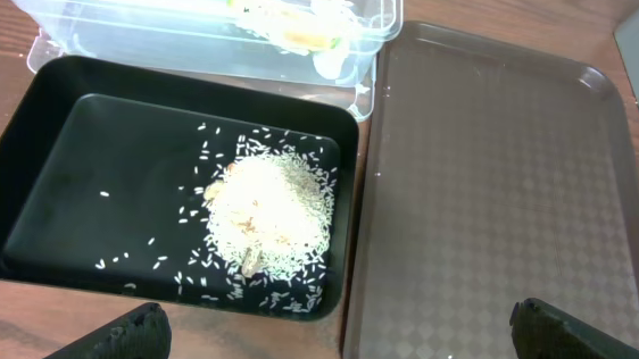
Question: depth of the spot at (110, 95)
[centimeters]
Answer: Somewhere near 35.5 cm.

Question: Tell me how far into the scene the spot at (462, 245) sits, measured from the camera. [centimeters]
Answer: Estimated at 33.7 cm.

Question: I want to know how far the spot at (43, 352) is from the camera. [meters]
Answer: The depth is 0.269 m.

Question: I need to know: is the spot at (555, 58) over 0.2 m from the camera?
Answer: yes

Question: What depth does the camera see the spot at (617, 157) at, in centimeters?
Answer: It's about 40.5 cm away.

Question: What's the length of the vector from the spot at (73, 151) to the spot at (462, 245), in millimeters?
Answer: Around 357 mm, point to point.

